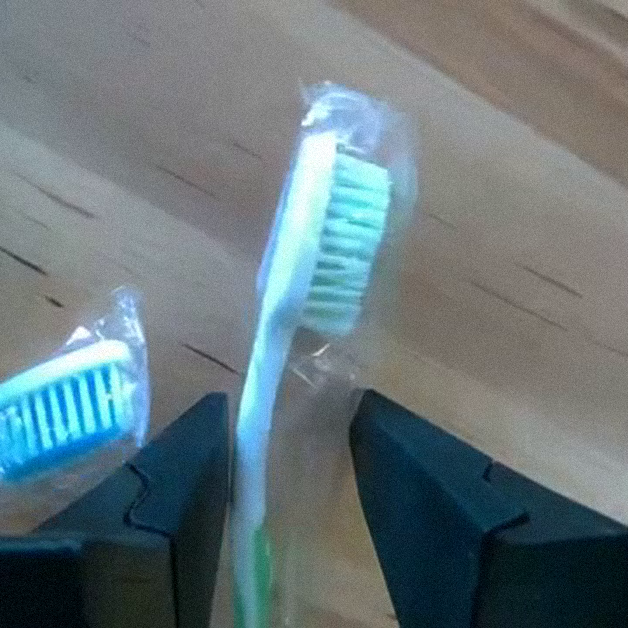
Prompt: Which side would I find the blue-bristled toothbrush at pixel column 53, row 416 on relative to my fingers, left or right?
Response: left

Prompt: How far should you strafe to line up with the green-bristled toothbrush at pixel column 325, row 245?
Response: right: 3 millimetres

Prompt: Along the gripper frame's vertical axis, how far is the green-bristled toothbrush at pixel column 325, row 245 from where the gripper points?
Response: up: 33 millimetres

